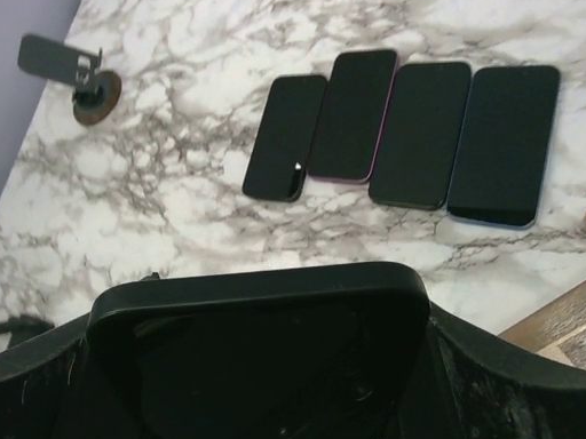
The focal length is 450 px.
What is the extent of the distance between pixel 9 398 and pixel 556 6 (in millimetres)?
494

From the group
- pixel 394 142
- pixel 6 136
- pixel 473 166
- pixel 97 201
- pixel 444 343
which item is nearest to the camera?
pixel 444 343

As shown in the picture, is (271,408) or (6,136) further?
(6,136)

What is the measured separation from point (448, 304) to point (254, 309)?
0.309 meters

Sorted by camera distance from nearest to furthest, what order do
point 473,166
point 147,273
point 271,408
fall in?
point 271,408, point 473,166, point 147,273

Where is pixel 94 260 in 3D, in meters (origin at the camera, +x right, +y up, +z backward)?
(-0.253, -0.052, -0.568)

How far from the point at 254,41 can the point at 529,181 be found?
0.367 meters

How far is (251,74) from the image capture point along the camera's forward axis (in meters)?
0.548

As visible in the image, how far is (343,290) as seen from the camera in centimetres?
9.0

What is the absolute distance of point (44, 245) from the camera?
0.623 m

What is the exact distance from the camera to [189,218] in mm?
519

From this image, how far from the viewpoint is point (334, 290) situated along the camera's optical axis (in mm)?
91

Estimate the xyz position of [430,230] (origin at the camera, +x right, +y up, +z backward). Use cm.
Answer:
(12.0, -1.0, -39.2)

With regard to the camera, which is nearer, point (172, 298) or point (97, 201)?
point (172, 298)

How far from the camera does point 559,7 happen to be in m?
0.406

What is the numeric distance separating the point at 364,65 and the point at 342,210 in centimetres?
15.6

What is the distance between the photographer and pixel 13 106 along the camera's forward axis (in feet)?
2.481

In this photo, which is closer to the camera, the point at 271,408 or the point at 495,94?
the point at 271,408

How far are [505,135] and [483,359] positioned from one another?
349 mm

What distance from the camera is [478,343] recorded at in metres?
0.088

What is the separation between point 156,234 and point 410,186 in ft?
0.988

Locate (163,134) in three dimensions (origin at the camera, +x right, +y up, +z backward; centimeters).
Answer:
(-16.9, 11.1, -58.5)

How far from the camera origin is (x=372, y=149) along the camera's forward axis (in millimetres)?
433
